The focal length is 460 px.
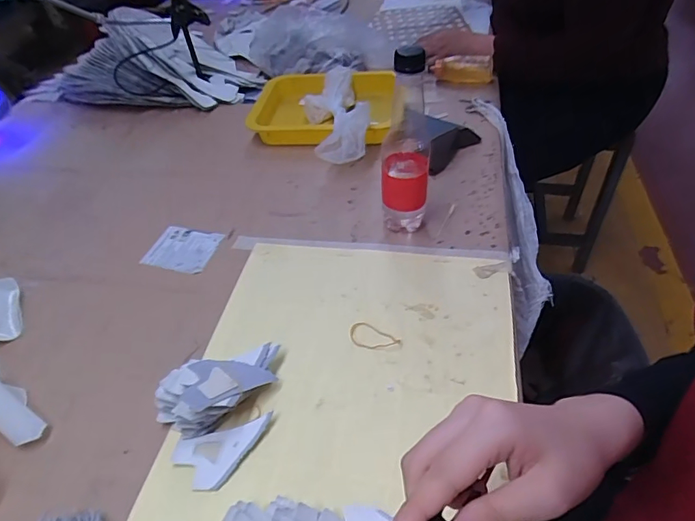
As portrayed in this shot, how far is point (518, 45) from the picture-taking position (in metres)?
0.971

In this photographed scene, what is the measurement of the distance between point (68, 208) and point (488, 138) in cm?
64.9

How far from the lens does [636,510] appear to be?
1.031ft

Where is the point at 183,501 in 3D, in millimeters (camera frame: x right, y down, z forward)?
(-135, 198, 379)

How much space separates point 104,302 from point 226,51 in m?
0.759

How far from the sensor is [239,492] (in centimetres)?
38.0

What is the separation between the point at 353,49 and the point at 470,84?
0.805ft

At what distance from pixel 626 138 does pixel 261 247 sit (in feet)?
3.144

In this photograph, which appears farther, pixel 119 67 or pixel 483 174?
pixel 119 67

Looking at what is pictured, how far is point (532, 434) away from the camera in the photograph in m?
0.243

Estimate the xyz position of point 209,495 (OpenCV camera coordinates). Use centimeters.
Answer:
(-11.4, 19.5, 38.0)

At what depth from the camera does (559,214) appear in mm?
1590

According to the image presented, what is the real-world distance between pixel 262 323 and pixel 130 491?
18.8 centimetres

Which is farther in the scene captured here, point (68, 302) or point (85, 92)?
point (85, 92)

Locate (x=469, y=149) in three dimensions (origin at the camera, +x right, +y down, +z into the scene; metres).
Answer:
(0.186, -0.170, 0.691)

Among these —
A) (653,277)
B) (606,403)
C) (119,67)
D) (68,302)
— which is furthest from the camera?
(653,277)

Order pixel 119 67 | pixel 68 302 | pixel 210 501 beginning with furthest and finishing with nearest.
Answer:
pixel 119 67
pixel 68 302
pixel 210 501

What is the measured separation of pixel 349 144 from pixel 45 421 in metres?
0.485

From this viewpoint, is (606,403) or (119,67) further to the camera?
(119,67)

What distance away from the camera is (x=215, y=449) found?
0.404 m

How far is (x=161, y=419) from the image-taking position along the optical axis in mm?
421

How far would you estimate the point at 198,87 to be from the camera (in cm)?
86.2

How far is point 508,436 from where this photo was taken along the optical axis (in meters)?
0.238
